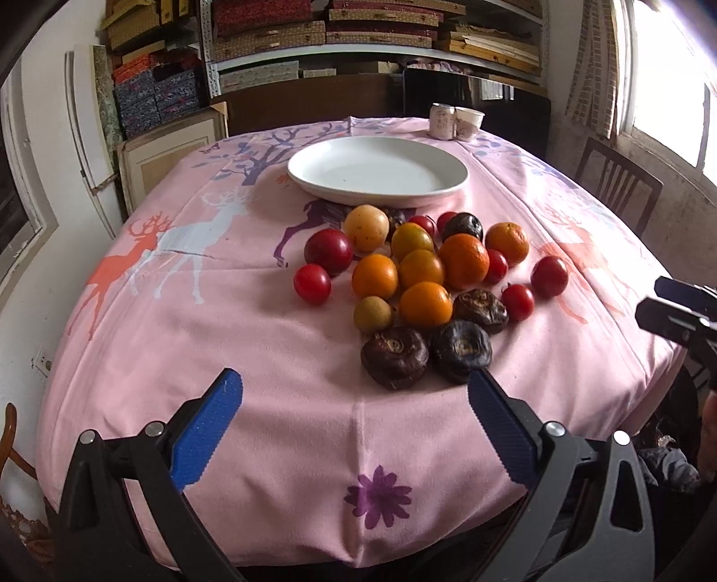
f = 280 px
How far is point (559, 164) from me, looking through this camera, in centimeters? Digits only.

123.1

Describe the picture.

A gripper's jaws reach toward a table with a pink deer-patterned cloth, holding a pile of red, orange and dark fruits and vegetables and a white plate, with shelves of boxes behind.

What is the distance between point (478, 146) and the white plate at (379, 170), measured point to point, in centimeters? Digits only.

33.1

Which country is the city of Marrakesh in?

Morocco

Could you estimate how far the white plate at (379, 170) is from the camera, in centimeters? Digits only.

39.4

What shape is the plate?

round

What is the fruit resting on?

a pink tablecloth

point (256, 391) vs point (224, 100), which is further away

point (224, 100)

